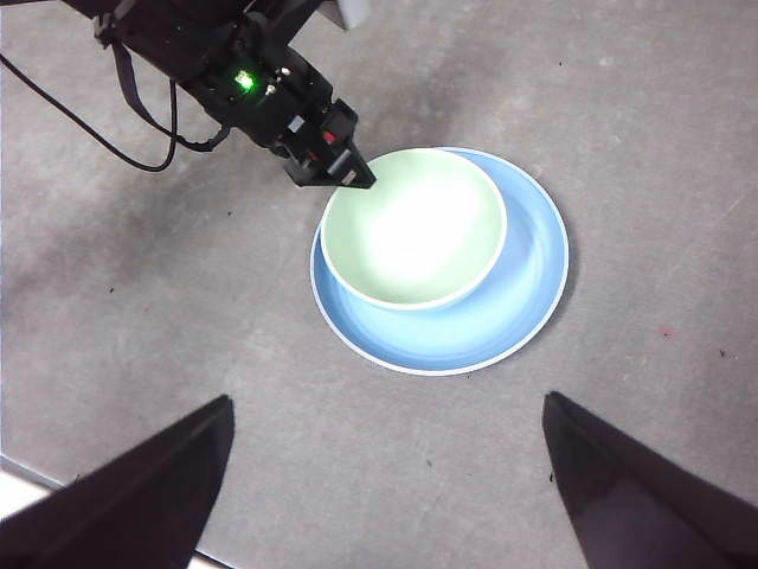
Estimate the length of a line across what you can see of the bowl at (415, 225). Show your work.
Real size ≈ 13.7 cm
Edge pixels: (321, 229), (506, 229)
Apparent size = 506 - 321 = 185 px
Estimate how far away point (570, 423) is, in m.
0.10
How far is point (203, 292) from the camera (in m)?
0.46
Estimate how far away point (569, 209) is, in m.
0.44
